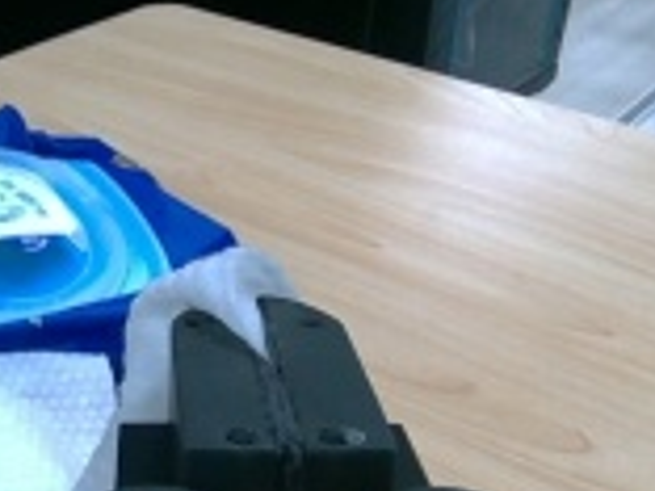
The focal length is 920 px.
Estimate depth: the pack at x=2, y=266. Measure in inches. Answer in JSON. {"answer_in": 11.6}
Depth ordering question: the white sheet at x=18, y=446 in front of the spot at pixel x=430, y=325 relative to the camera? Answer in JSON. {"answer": true}
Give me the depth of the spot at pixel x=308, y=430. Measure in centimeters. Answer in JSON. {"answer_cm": 8.1}
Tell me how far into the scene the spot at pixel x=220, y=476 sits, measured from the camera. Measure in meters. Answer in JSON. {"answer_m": 0.078}
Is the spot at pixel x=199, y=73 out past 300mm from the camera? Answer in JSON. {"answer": true}
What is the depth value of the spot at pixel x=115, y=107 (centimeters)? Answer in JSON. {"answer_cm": 51.0}
